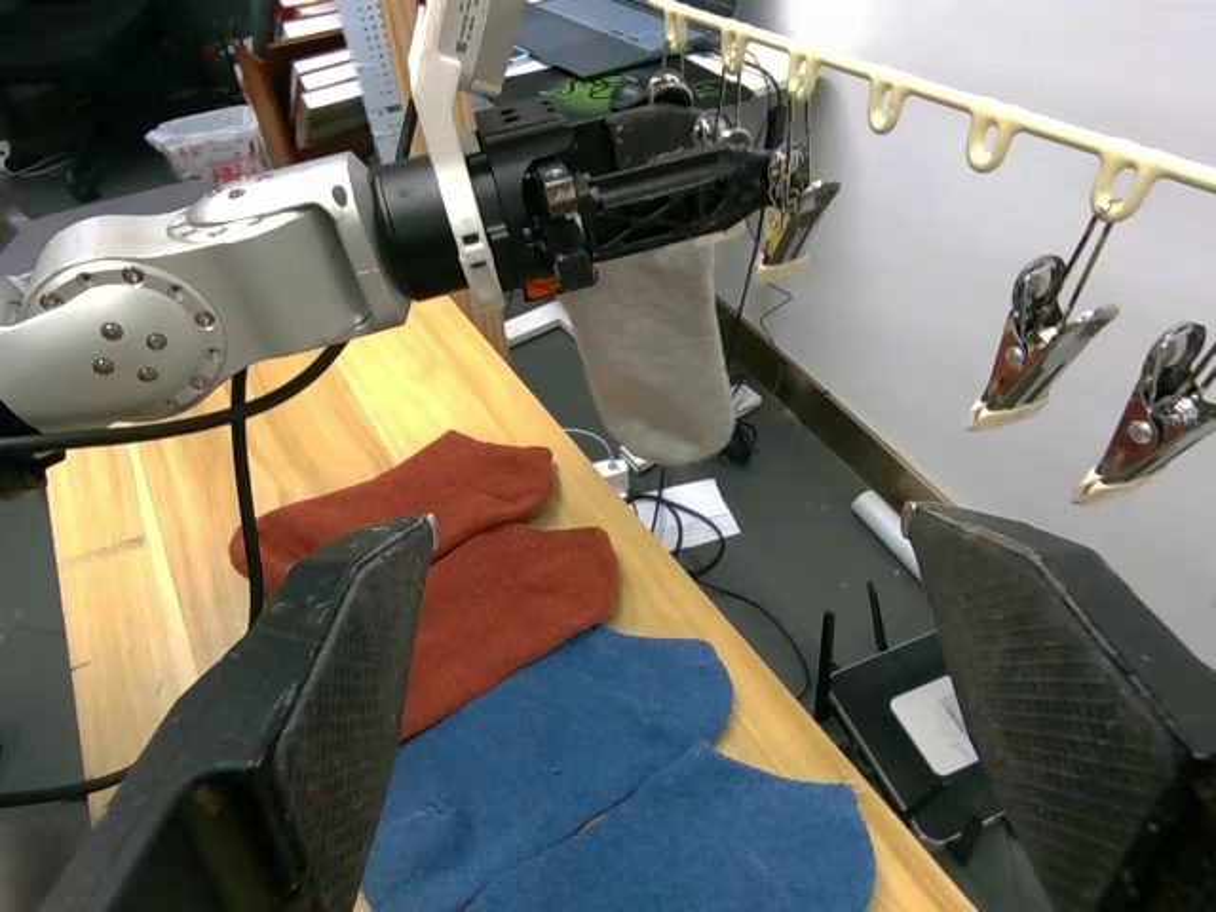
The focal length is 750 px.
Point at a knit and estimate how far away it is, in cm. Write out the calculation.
Location: (504, 779)
Opposite edges: (489, 694), (576, 830)
Span in pixels = sqrt((576 - 489)^2 + (830 - 694)^2) = 161 px
Real span: about 7.7 cm
Distance from the camera = focal length * real span / span in pixels = 750 * 7.7 / 161 = 35.9 cm
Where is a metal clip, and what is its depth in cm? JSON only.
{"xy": [1045, 337], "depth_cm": 22.6}
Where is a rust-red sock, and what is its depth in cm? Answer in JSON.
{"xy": [517, 589], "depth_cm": 41.5}
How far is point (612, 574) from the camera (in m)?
0.42
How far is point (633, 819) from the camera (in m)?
0.33
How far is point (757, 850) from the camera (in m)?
0.31
